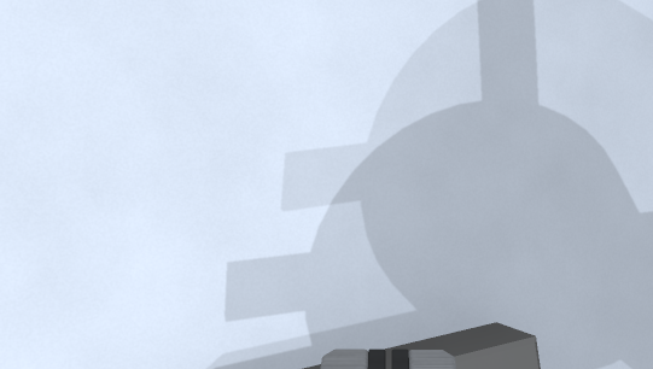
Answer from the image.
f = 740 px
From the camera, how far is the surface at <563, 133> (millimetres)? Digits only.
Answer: 238
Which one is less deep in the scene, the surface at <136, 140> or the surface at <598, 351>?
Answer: surface at <136, 140>
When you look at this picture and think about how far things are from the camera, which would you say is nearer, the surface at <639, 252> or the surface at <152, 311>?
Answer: surface at <152, 311>
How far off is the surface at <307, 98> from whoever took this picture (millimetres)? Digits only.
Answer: 217
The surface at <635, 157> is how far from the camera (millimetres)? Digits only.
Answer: 245
